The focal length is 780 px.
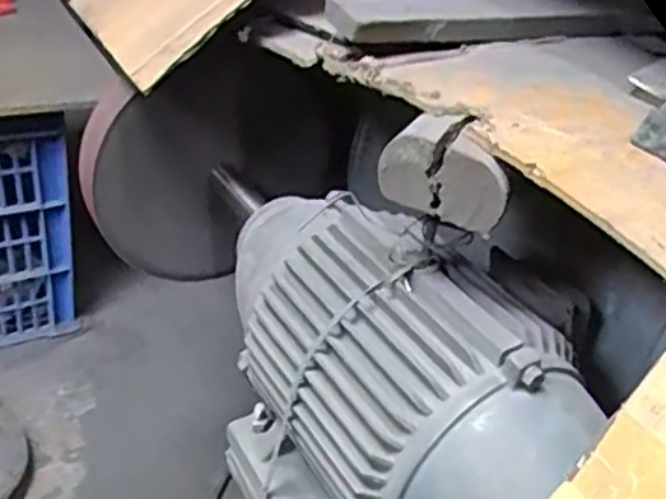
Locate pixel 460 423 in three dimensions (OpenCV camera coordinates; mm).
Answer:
(82, 112, 500)

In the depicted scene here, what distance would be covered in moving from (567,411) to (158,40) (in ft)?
1.809

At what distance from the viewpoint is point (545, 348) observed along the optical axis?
549 millimetres

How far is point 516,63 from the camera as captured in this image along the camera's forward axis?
0.648 m

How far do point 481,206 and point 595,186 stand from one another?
0.078m

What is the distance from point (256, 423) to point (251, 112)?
0.346 m

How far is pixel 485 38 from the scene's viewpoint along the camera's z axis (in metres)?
0.708

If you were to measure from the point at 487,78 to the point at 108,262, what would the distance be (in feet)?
3.818

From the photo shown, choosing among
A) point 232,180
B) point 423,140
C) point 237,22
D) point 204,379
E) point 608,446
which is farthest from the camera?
point 204,379

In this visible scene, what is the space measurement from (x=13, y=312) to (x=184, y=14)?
3.249ft

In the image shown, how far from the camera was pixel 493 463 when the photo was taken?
49.2 centimetres

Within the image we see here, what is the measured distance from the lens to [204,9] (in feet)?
2.549

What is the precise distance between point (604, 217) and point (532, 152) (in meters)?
0.079

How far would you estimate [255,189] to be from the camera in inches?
38.36

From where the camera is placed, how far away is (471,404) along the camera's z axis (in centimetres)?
50.4

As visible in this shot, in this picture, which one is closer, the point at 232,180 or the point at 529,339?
the point at 529,339

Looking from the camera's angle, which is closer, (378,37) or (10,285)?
(378,37)

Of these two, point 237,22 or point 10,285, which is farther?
point 10,285

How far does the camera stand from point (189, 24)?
2.557ft

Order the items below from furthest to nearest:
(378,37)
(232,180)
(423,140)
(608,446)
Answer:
(232,180), (378,37), (423,140), (608,446)

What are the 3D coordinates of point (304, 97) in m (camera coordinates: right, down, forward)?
(-0.032, -0.173, 0.890)

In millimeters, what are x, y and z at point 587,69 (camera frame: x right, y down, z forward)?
(211, -149, 642)

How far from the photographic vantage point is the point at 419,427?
51.0 cm
